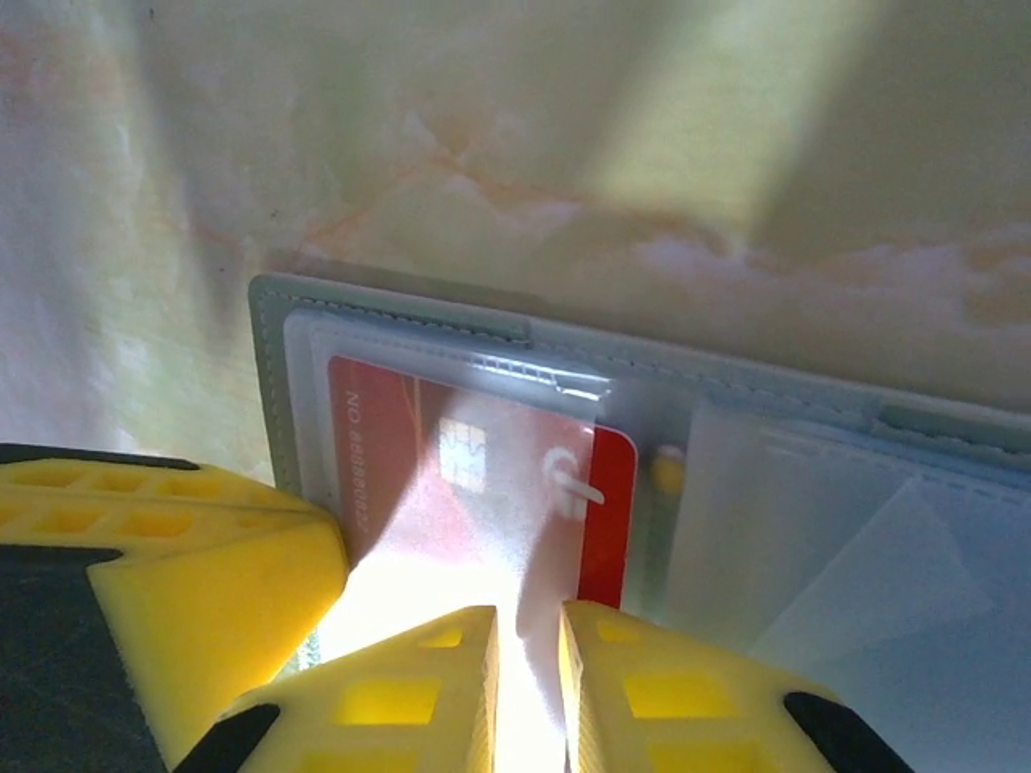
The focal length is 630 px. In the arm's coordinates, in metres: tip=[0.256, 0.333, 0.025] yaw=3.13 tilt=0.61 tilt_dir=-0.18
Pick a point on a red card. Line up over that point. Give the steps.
Red card: at (467, 467)
Spot straight below the gripper: (550, 613)
Error right in the image ≈ -0.013 m
Error up in the image ≈ 0.022 m
Image right, in the arm's axes = (cos(yaw), sin(yaw)) = (cos(3.13), sin(3.13)) = (-1.000, 0.012)
Image up, in the arm's axes = (-sin(yaw), cos(yaw)) = (-0.012, -1.000)
Move = error right * image right + error up * image up = -0.013 * (-1.000, 0.012) + 0.022 * (-0.012, -1.000) = (0.013, -0.022) m
New position = tip + move = (0.256, 0.333) + (0.013, -0.022) = (0.269, 0.311) m
Distance to move = sqrt(0.013^2 + (-0.022)^2) = 0.026 m
Lined up before the move (within 0.02 m)? 0.026 >= 0.02, so no
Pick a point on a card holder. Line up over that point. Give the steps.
Card holder: at (403, 318)
Spot straight below the gripper: (550, 613)
Error right in the image ≈ -0.029 m
Error up in the image ≈ 0.043 m
Image right, in the arm's axes = (cos(yaw), sin(yaw)) = (cos(3.13), sin(3.13)) = (-1.000, 0.012)
Image up, in the arm's axes = (-sin(yaw), cos(yaw)) = (-0.012, -1.000)
Move = error right * image right + error up * image up = -0.029 * (-1.000, 0.012) + 0.043 * (-0.012, -1.000) = (0.028, -0.043) m
New position = tip + move = (0.256, 0.333) + (0.028, -0.043) = (0.284, 0.290) m
Distance to move = sqrt(0.028^2 + (-0.043)^2) = 0.051 m
Lined up before the move (within 0.02 m)? 0.051 >= 0.02, so no
